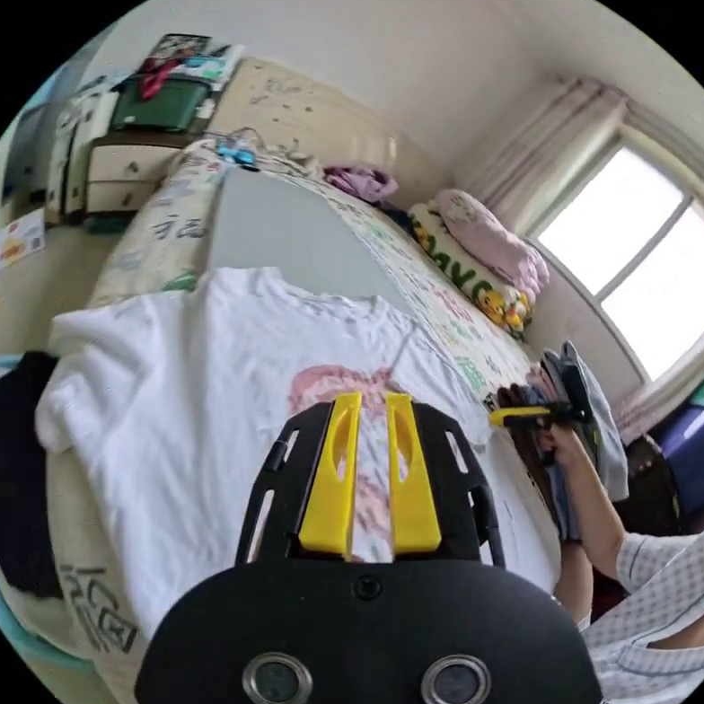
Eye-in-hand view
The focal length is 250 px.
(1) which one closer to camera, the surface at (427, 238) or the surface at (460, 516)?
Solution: the surface at (460, 516)
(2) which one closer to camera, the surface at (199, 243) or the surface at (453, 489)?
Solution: the surface at (453, 489)
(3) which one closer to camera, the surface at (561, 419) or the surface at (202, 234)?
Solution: the surface at (561, 419)
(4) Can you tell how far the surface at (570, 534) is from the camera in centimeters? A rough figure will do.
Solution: 32 cm
